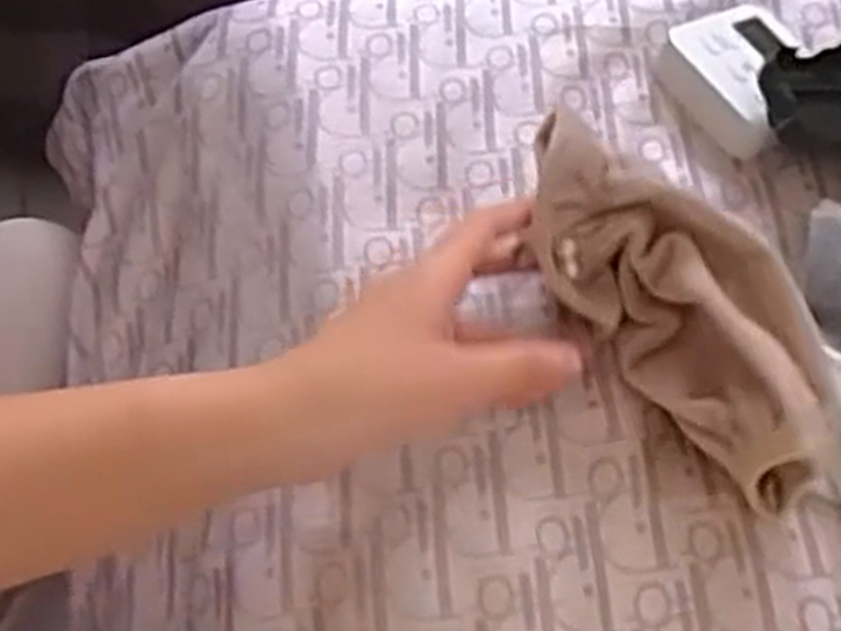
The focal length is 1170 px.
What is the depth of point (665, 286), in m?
0.450
